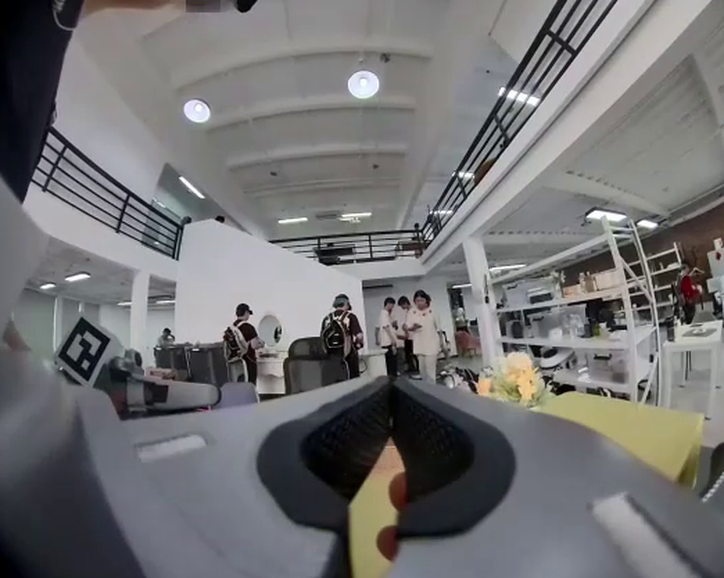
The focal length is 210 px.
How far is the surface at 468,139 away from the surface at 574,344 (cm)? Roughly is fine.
631 cm.
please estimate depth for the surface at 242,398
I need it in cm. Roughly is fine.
150 cm.
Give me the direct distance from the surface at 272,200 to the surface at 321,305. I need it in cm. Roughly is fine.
575 cm.
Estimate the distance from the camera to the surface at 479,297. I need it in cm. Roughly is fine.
293 cm.
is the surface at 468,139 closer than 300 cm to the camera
No.
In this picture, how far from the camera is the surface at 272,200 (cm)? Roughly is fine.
733 cm.
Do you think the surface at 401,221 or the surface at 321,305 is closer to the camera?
The surface at 321,305.
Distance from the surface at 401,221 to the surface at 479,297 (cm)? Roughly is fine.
569 cm.
